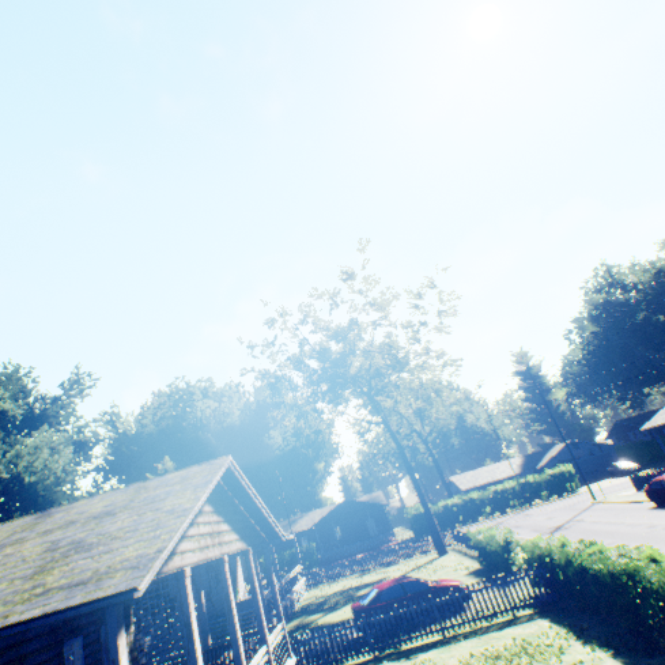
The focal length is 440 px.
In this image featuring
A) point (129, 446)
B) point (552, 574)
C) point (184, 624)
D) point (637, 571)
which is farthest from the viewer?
point (129, 446)

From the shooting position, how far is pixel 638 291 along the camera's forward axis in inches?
3182

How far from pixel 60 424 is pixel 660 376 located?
290 feet

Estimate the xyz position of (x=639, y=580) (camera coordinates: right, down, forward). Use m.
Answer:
(7.11, 5.82, 10.72)

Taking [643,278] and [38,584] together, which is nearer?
[38,584]

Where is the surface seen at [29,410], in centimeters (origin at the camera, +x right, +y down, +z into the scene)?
(-3118, 804, 4194)

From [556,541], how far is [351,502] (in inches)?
1831

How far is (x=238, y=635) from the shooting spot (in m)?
9.47

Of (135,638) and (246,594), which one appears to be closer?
(135,638)

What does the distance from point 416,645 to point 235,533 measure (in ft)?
27.6

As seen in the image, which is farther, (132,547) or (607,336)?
(607,336)

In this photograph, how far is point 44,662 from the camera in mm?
8525

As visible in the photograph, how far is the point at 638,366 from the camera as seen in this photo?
247ft

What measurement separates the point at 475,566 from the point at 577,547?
41.5 ft

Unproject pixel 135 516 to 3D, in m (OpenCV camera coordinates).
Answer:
(-3.77, 3.50, 7.91)

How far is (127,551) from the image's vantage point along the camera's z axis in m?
6.17

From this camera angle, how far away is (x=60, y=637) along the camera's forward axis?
361 inches

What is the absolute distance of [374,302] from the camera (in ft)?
111

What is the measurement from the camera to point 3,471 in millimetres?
32360

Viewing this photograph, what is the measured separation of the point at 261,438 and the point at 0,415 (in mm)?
45743

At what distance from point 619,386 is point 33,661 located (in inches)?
3456

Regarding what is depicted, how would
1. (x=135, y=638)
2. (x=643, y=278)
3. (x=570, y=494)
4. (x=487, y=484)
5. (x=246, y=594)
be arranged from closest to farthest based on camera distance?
1. (x=135, y=638)
2. (x=246, y=594)
3. (x=570, y=494)
4. (x=487, y=484)
5. (x=643, y=278)

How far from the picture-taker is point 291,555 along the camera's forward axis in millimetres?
51398
